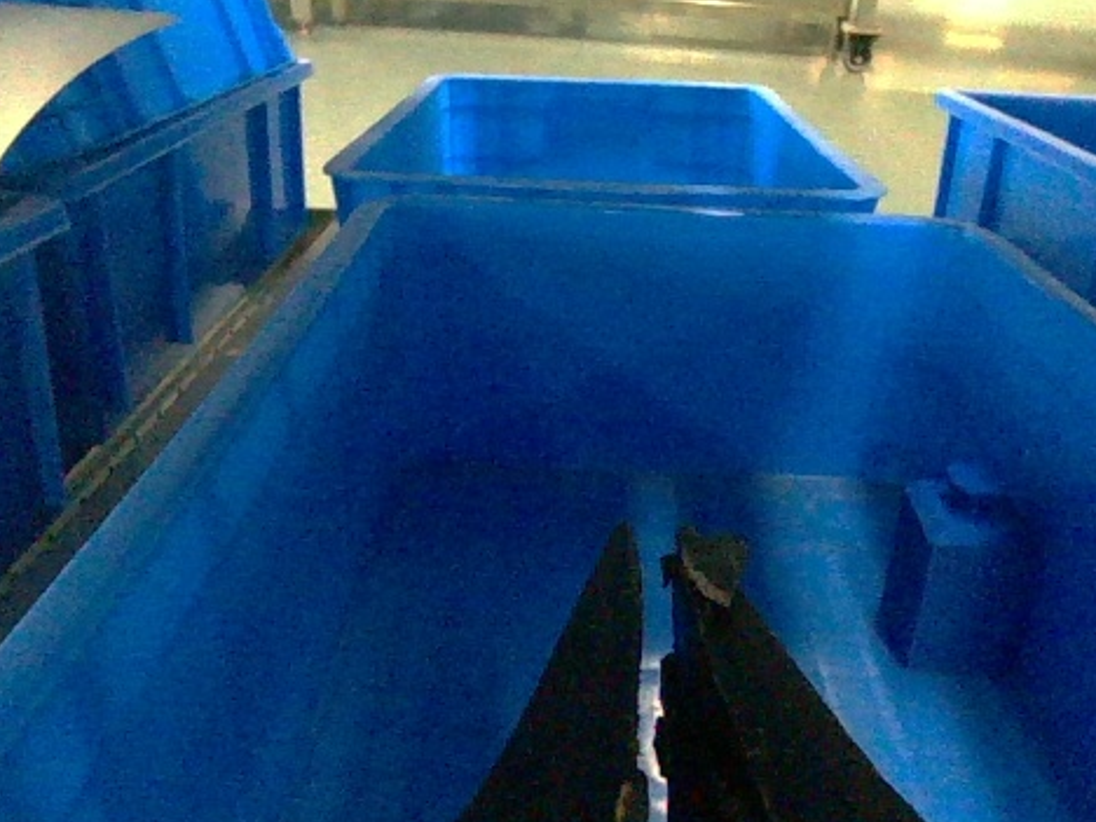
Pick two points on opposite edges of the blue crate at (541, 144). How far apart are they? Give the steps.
Real span ≈ 32.6 cm
Endpoints: (349, 147), (825, 140)
Span in pixels = √((825 − 349)² + (147 − 140)²) = 476 px
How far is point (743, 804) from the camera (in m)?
0.07
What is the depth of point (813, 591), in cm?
44.9
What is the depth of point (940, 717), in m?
0.38
